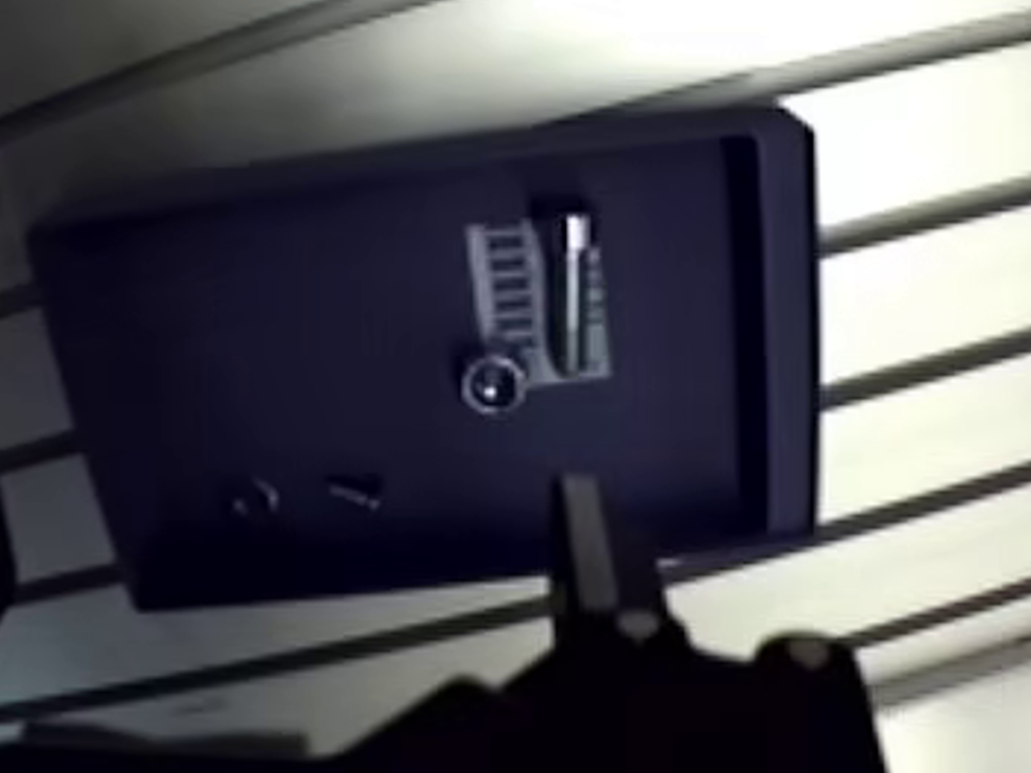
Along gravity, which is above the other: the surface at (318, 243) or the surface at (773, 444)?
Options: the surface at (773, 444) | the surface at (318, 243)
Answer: the surface at (773, 444)
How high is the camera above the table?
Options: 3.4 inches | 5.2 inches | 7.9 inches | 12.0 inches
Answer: 12.0 inches
